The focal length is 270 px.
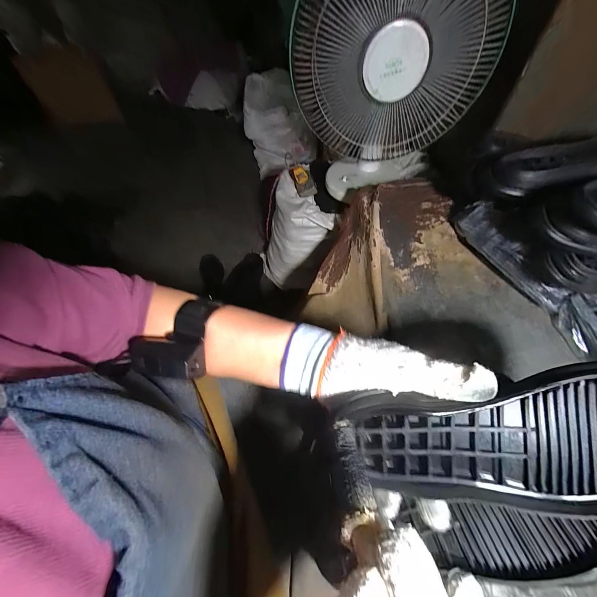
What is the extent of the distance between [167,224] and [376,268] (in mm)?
1552

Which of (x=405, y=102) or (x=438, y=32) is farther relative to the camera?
(x=405, y=102)

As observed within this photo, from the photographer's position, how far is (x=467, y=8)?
1.544ft

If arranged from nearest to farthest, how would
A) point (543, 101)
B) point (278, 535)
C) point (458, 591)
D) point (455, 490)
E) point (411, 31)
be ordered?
point (458, 591) < point (455, 490) < point (278, 535) < point (411, 31) < point (543, 101)

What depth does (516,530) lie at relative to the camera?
10.08 inches

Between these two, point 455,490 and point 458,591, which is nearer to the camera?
point 458,591

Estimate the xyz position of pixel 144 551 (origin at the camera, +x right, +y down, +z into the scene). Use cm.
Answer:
(-8.9, 14.7, 15.8)

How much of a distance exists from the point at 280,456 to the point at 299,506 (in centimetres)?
6.6

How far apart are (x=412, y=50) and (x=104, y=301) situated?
64.9 cm

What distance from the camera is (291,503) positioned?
0.373 metres

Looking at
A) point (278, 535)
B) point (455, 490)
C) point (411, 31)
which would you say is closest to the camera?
point (455, 490)

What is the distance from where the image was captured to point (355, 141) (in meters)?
0.653

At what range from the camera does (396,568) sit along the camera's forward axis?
0.140 metres

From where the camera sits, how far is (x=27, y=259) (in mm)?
210

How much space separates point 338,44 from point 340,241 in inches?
15.46

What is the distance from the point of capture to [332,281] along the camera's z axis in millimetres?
638

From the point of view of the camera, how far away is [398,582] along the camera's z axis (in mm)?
137

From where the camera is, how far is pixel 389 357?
0.720 ft

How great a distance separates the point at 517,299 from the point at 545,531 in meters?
0.353

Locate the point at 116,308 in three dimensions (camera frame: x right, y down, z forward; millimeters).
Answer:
(-178, 10, 266)

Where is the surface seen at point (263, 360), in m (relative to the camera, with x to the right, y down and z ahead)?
(-0.034, 0.061, 0.265)

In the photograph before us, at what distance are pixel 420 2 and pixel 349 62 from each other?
0.491 ft
